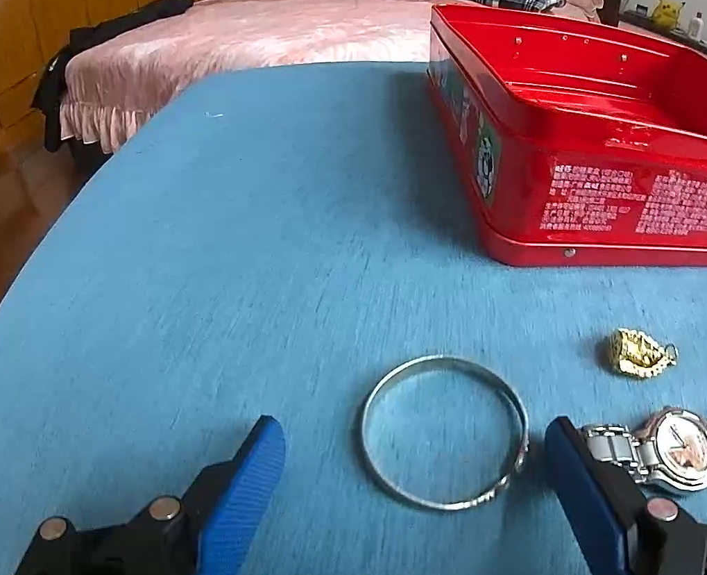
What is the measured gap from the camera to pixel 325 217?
0.628 feet

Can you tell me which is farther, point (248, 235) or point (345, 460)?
point (248, 235)

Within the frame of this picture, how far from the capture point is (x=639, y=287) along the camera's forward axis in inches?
5.87

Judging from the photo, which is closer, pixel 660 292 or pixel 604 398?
pixel 604 398

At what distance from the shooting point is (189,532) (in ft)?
0.221

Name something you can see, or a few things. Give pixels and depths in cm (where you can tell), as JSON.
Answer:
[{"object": "gold charm", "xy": [640, 353], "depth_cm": 12.3}, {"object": "counter", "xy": [276, 210], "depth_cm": 19.9}, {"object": "open red tin", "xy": [658, 196], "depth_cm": 13.1}, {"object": "silver bangle", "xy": [444, 432]}, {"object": "watch", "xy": [678, 453], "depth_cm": 9.4}]

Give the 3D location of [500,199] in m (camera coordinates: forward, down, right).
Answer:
(0.149, -0.033, 0.054)

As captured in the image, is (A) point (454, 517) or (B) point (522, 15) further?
(B) point (522, 15)

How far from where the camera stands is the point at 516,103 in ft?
0.399

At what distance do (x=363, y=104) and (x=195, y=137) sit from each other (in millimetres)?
121

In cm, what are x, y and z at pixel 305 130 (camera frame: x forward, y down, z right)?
(26.0, -10.0, -3.3)

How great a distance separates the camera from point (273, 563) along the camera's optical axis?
0.093 m

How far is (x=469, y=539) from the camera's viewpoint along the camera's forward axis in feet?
0.307

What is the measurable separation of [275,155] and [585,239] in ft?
0.567

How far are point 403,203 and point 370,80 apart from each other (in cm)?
18.9

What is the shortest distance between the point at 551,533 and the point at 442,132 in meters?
0.226

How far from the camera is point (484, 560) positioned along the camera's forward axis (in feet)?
0.291

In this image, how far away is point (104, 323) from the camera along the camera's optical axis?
158 millimetres
